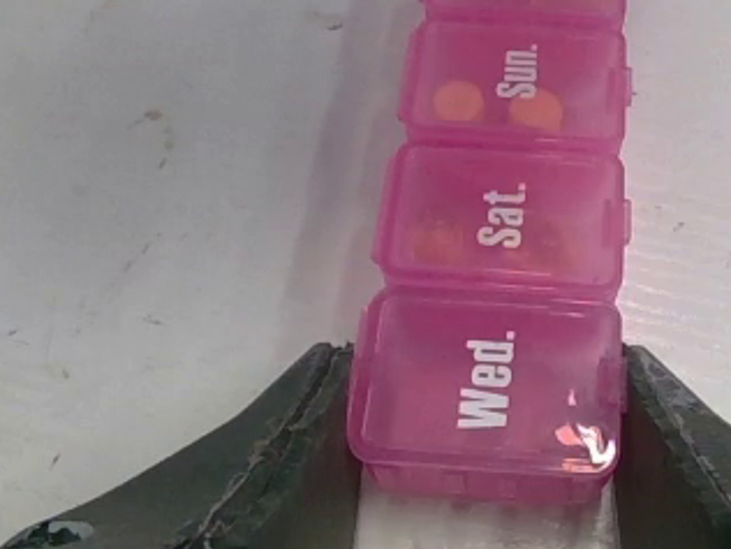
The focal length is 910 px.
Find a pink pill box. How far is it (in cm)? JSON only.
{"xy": [505, 170], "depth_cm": 15.1}
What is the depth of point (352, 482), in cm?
13.1
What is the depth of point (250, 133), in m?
0.183
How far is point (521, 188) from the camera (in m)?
0.149
